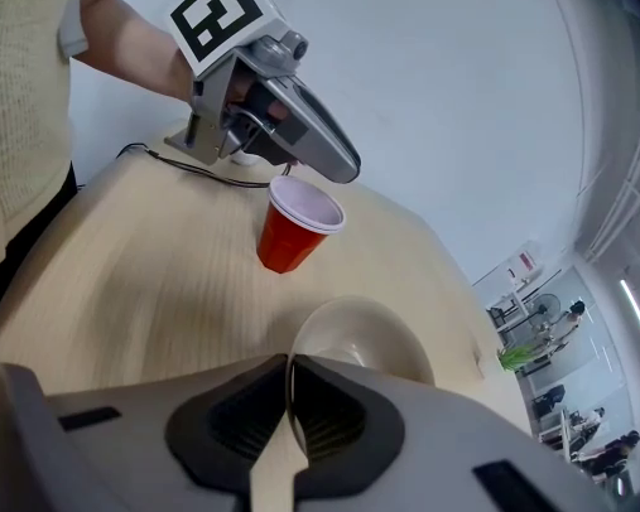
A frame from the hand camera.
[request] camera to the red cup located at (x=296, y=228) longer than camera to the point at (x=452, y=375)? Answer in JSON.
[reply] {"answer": false}
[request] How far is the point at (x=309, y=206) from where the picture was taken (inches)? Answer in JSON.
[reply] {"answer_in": 7.8}
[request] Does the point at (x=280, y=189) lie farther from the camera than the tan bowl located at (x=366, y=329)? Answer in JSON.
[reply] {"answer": true}
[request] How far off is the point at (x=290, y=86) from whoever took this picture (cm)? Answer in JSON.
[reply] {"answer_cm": 12.4}
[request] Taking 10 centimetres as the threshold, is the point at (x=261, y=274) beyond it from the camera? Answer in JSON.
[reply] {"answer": true}
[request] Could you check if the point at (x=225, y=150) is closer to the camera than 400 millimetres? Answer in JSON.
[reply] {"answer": true}
